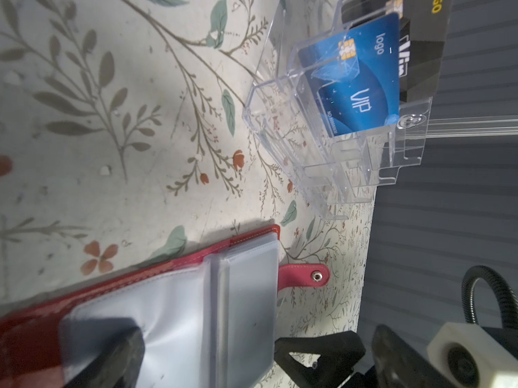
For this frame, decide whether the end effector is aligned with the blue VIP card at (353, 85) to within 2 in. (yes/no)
no
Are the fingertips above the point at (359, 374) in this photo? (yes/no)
yes
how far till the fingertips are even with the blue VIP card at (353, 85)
0.110 m
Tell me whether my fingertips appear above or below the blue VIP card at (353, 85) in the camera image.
below
